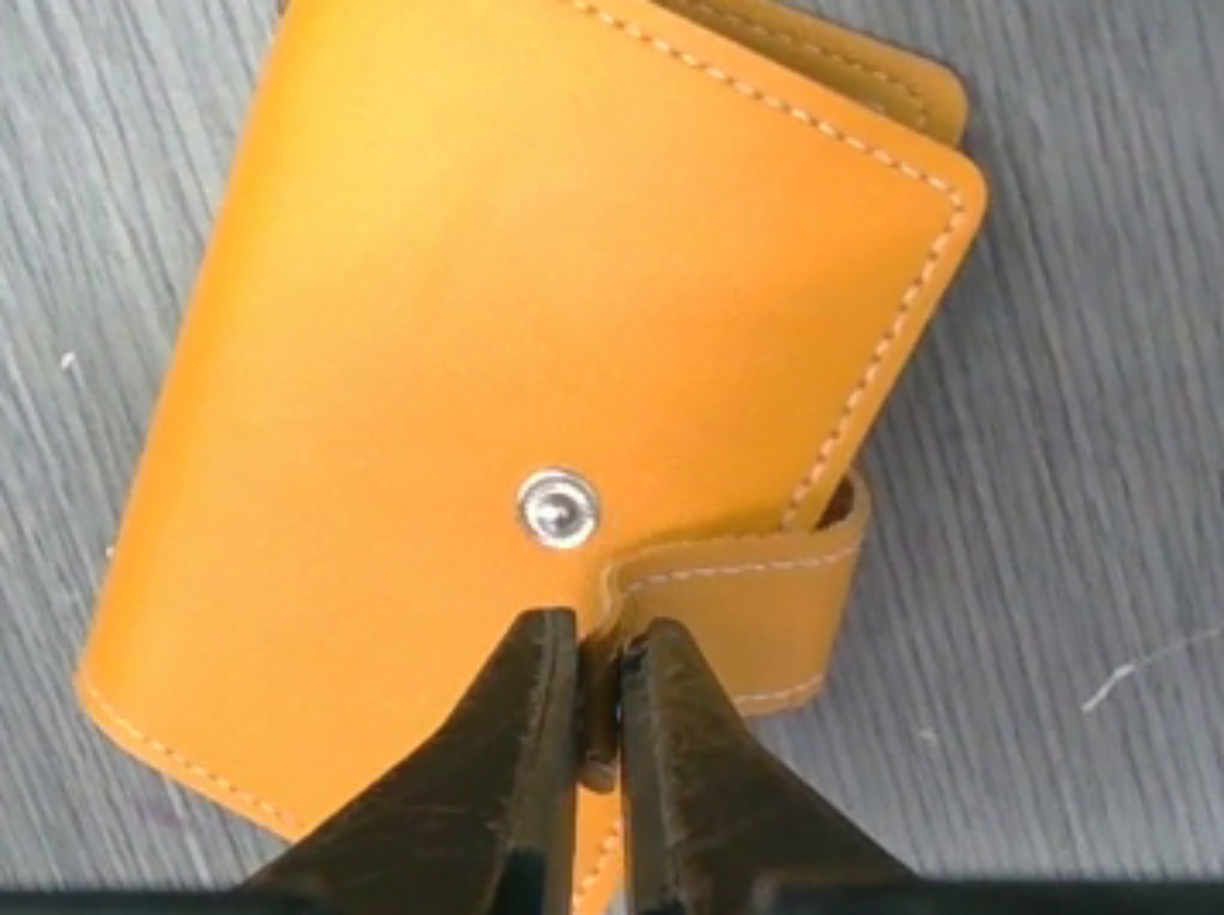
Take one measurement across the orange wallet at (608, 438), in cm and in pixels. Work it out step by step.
True size ≈ 7.7 cm
Edge pixels: (195, 300), (865, 524)
Size in pixels = √((865 - 195)² + (524 - 300)²) = 706 px
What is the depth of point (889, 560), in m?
0.176
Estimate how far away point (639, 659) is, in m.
0.130
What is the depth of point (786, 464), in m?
0.151
